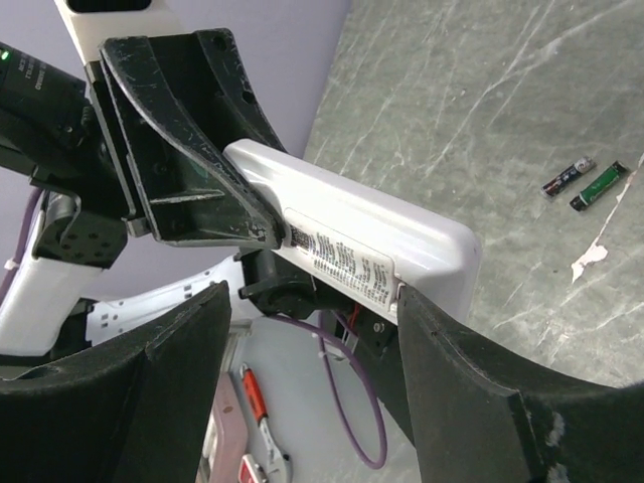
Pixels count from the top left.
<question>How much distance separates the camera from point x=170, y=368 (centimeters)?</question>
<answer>9.5 cm.</answer>
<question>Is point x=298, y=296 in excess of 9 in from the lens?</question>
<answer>Yes.</answer>
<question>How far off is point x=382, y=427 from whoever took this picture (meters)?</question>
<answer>0.482 m.</answer>
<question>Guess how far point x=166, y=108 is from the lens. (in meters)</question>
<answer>0.200 m.</answer>
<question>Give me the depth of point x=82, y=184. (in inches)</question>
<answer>11.9 in.</answer>
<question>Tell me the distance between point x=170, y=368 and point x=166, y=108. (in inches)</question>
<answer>5.6 in.</answer>
